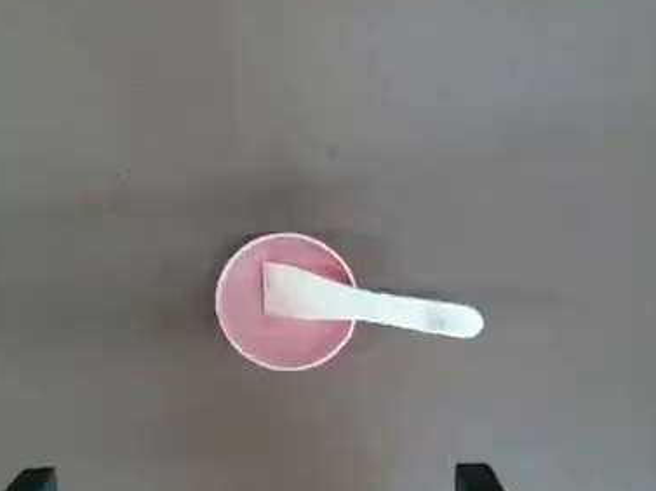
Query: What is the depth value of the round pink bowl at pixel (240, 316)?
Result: approx. 58.6 centimetres
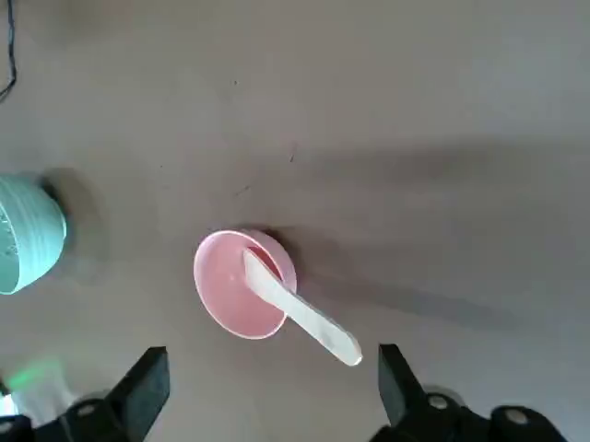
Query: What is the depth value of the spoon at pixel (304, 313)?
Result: approx. 30.6 centimetres
